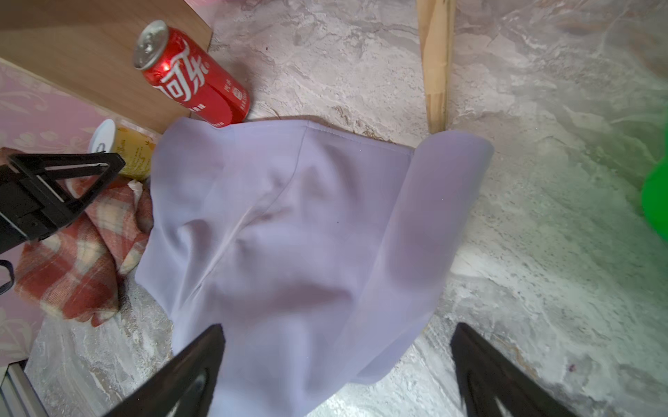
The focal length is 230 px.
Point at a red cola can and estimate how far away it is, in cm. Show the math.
Location: (179, 68)
Edge pixels: (171, 99), (210, 56)
Size in the image = sqrt((210 - 171)**2 + (99 - 56)**2) = 58 px
Physical size ~ 6.2 cm
Depth = focal length * physical size / size in the image = 230 * 6.2 / 58 = 24.6 cm
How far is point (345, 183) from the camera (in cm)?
24.7
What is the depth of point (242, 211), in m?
0.30
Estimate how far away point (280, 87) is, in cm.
32.0
